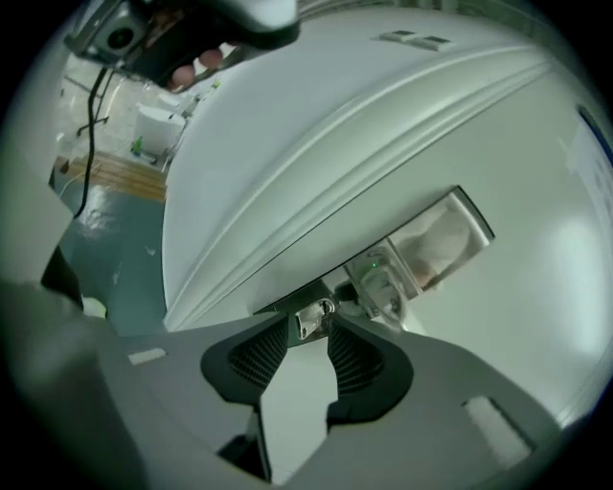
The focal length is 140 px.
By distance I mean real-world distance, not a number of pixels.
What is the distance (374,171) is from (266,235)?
17.0 cm

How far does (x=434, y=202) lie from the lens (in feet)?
0.377

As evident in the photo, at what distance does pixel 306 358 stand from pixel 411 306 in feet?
0.500

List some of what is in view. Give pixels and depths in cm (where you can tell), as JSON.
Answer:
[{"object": "plate", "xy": [431, 244], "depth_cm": 11.0}, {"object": "small silver key", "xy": [311, 322]}]

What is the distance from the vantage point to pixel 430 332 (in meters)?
0.102

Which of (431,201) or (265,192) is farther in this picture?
(265,192)

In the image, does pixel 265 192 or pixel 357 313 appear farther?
pixel 265 192

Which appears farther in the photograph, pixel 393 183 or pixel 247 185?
pixel 247 185

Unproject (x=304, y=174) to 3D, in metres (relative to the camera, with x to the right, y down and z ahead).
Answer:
(-0.006, -0.092, 0.182)

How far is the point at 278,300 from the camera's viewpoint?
0.658 feet

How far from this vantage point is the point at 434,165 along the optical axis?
0.116 m

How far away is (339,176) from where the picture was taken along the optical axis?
0.165 meters

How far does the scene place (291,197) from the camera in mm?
192

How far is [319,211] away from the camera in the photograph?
0.179 metres

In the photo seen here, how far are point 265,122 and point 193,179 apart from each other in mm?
318

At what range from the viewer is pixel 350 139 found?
0.155 meters

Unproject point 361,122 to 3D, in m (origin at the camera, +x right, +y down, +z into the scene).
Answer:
(0.067, -0.153, 0.146)

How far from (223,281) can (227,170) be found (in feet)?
0.884
